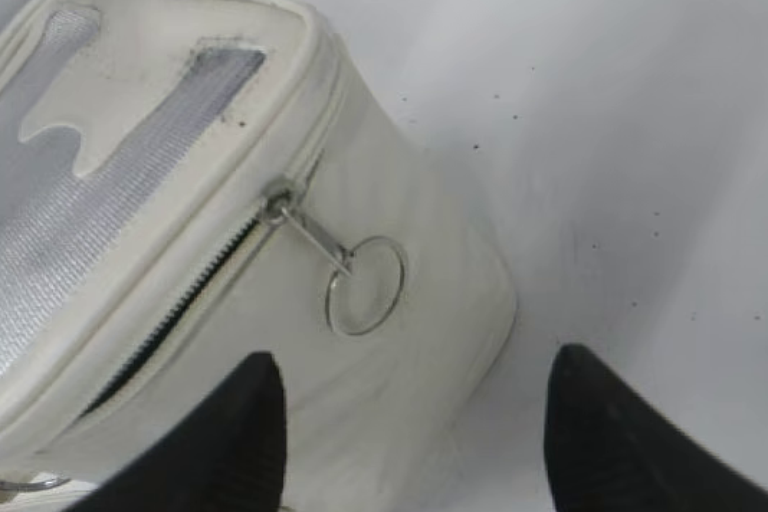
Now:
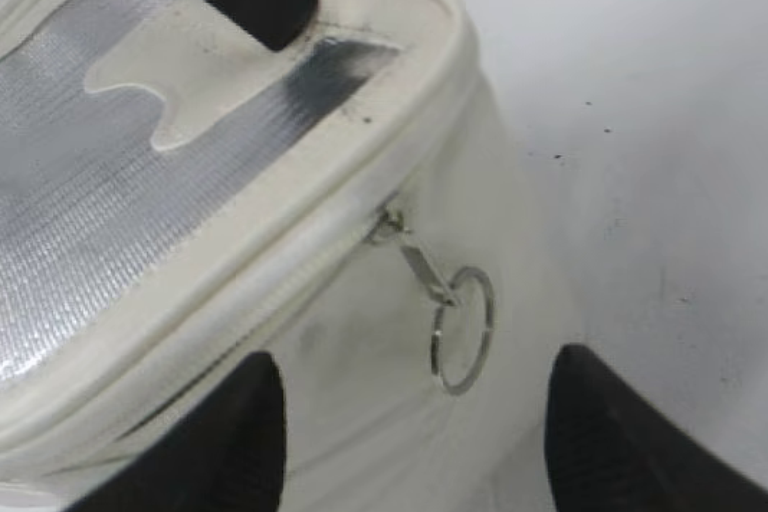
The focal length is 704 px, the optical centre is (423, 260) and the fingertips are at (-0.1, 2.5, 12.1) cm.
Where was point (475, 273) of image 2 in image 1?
[384, 241]
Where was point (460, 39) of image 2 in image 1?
[313, 42]
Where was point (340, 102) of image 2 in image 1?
[219, 111]
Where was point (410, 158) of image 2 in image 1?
[282, 149]
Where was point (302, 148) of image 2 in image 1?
[192, 155]
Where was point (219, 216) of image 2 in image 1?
[138, 224]
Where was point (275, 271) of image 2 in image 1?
[184, 258]
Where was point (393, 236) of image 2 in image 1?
[286, 217]
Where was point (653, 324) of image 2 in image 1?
[570, 270]
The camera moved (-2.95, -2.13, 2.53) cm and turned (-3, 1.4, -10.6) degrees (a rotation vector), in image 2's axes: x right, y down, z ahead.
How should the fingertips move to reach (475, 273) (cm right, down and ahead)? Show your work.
Match in image 1: (384, 241)
Lens distortion: small
Corrected for the turn = (384, 241) rotated by (3, -1.4, 10.6) degrees = (374, 196)
Disparity in x = 374 − 475 = -101 px
Pixels from centre = 374 − 423 = -49 px
Depth = (focal length × move right − pixels from centre × move ahead) ÷ disparity = (704 × (-2.95) − (-49) × 2.53) ÷ (-101) = (-2076.8 − (-123.97)) ÷ (-101) = -1952.83 ÷ (-101) = 19.3 cm
Right of the camera = (x − centre x) × depth ÷ focal length = (475 − 423) × 19.3 ÷ 704 = 1.4 cm
Down from the camera = (y − centre y) × depth ÷ focal length = (273 − 260) × 19.3 ÷ 704 = 0.4 cm
Offset = (right, down, depth) − fingertips = (1.4, 0.4, 19.3) − (-0.1, 2.5, 12.1) = (1.5, -2.1, 7.2) cm
Is that point where the fingertips would close? no
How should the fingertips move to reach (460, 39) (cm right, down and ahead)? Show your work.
Match in image 1: (313, 42)
Lens distortion: small
Corrected for the turn = (313, 42) rotated by (3, -1.4, 10.6) degrees = (340, -18)
Disparity in x = 340 − 460 = -120 px
Pixels from centre = 340 − 423 = -83 px
Depth = (focal length × move right − pixels from centre × move ahead) ÷ disparity = (704 × (-2.95) − (-83) × 2.53) ÷ (-120) = (-2076.8 − (-209.99)) ÷ (-120) = -1866.81 ÷ (-120) = 15.6 cm
Right of the camera = (x − centre x) × depth ÷ focal length = (460 − 423) × 15.6 ÷ 704 = 0.8 cm
Down from the camera = (y − centre y) × depth ÷ focal length = (39 − 260) × 15.6 ÷ 704 = -4.9 cm
Offset = (right, down, depth) − fingertips = (0.8, -4.9, 15.6) − (-0.1, 2.5, 12.1) = (0.9, -7.4, 3.5) cm
Is that point where the fingertips would close? no
